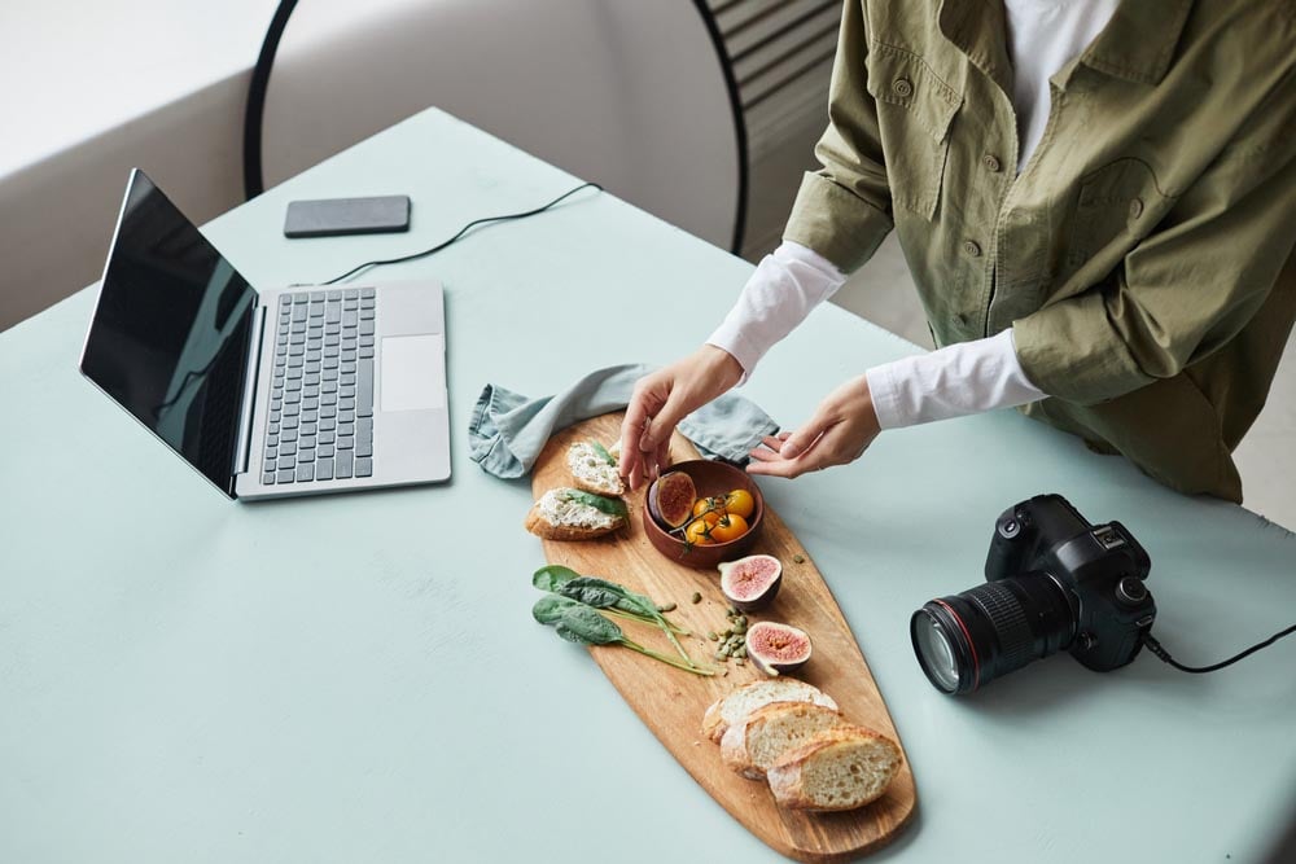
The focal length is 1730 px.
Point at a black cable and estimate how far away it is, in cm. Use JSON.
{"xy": [456, 237], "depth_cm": 203.9}
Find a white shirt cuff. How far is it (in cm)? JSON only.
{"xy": [950, 382], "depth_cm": 159.9}
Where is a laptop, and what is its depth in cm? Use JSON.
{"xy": [267, 365], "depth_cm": 184.8}
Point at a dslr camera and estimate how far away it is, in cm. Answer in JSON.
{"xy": [1040, 599], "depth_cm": 149.7}
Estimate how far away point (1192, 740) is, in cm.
147.6
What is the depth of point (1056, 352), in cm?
155.4
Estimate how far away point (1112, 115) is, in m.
1.523
